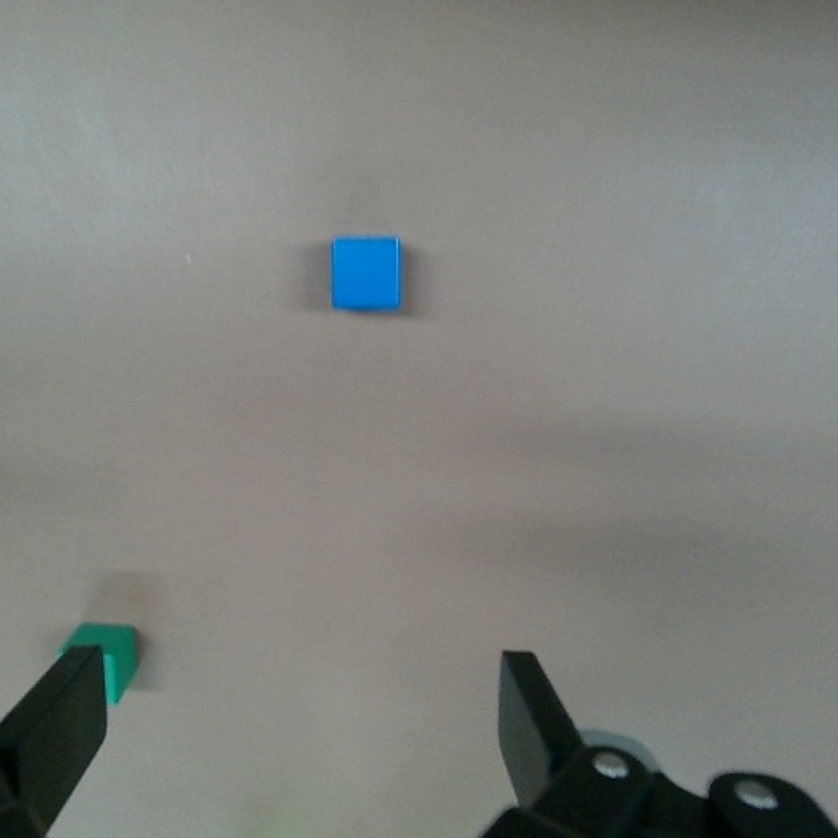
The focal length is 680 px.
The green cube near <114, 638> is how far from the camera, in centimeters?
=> 58.0
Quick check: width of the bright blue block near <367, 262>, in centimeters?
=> 4.9
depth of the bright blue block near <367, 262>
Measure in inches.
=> 19.0
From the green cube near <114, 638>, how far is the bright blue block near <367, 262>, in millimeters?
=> 383
